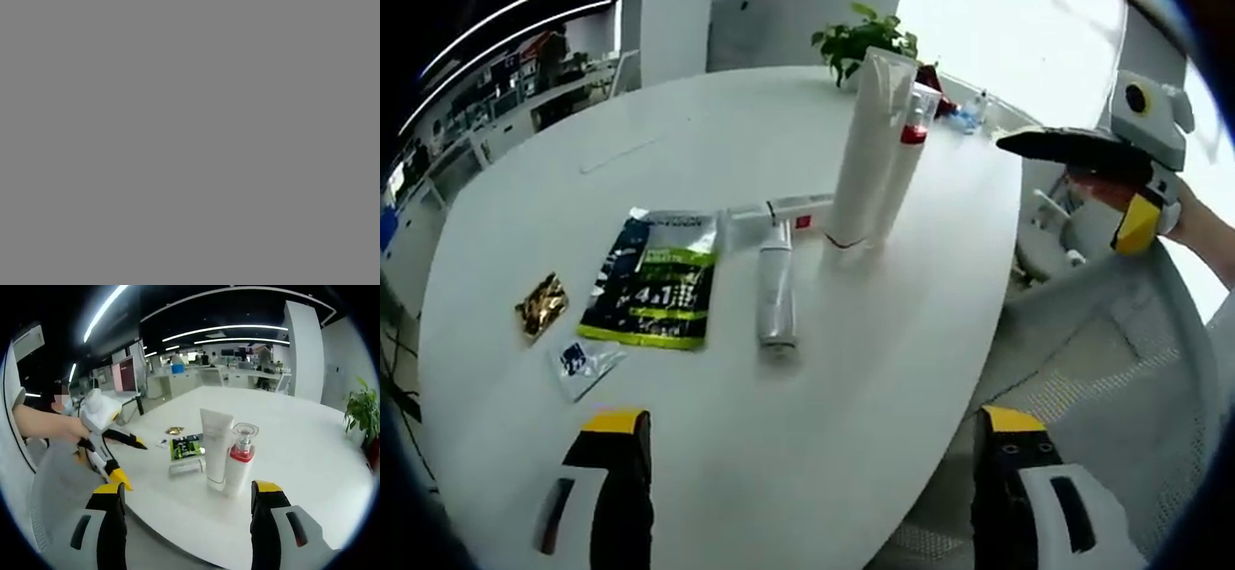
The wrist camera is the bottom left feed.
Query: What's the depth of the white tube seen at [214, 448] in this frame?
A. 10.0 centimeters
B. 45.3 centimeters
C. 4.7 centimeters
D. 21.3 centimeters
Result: D
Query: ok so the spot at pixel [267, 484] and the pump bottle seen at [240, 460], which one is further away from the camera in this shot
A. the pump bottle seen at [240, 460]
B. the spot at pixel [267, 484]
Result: A
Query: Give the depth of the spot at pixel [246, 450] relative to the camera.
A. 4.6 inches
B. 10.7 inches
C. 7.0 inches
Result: C
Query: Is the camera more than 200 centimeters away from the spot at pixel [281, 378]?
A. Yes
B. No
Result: B
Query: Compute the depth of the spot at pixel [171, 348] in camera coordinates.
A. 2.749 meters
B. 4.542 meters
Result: B
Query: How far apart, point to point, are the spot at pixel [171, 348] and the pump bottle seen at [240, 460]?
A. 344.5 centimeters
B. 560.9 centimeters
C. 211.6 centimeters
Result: B
